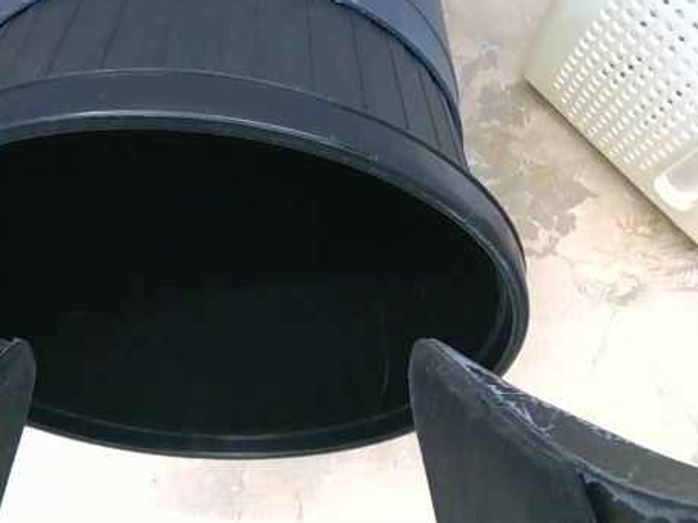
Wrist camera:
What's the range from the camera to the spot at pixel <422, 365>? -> ~142 mm
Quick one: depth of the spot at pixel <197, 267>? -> ~355 mm
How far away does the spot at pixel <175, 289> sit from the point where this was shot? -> ~352 mm
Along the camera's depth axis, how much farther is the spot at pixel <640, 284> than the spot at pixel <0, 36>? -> ~350 mm
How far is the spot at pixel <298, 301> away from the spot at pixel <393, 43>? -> ~165 mm
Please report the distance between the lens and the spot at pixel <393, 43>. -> ~216 mm
